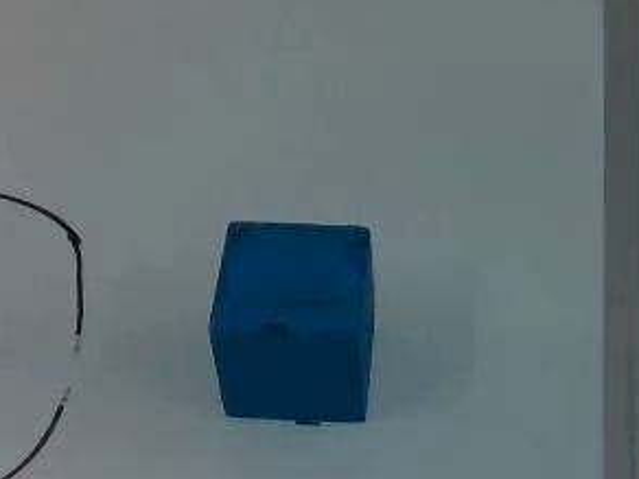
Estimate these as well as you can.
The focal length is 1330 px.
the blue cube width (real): 5.3 centimeters.
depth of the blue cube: 42.6 centimeters.
